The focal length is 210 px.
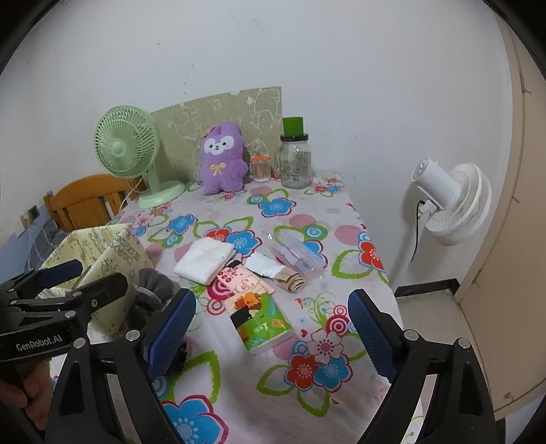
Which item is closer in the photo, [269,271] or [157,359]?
[157,359]

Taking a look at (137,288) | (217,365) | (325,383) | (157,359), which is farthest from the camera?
(137,288)

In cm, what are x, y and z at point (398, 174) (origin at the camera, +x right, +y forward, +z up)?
(44.9, 62.1, 21.1)

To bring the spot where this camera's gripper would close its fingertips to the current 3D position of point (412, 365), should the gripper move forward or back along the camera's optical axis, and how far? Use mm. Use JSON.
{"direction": "back", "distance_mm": 80}

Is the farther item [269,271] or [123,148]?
[123,148]

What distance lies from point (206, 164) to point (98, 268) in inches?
16.70

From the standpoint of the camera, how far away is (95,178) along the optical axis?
0.667 meters

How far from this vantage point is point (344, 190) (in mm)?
517

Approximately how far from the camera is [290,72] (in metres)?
0.480

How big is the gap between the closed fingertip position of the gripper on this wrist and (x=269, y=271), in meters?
0.156

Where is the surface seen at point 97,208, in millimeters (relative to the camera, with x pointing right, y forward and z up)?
(-848, 761, 125)

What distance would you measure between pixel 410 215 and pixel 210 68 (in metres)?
0.885

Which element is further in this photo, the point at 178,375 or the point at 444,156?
the point at 444,156

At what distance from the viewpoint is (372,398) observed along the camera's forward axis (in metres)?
0.141

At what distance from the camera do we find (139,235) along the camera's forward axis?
43.5 centimetres

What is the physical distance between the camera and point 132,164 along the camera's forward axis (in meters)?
0.449

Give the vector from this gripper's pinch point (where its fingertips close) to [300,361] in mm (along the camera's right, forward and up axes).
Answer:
(29, 62, -98)

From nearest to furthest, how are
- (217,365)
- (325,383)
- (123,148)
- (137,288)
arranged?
(325,383) < (217,365) < (137,288) < (123,148)

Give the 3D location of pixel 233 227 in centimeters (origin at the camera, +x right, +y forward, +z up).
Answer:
(-7.5, 41.5, 1.2)

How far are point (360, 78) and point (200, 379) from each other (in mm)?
766

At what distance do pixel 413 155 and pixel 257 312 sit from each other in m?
0.721

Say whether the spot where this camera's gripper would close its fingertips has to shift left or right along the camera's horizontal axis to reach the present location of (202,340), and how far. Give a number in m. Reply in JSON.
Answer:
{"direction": "left", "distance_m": 0.083}

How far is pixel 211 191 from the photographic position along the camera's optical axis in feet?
1.842

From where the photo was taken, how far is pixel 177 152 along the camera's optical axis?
644mm

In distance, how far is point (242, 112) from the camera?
0.563 m

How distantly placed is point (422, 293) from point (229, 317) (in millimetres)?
1249

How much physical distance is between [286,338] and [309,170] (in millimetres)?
426
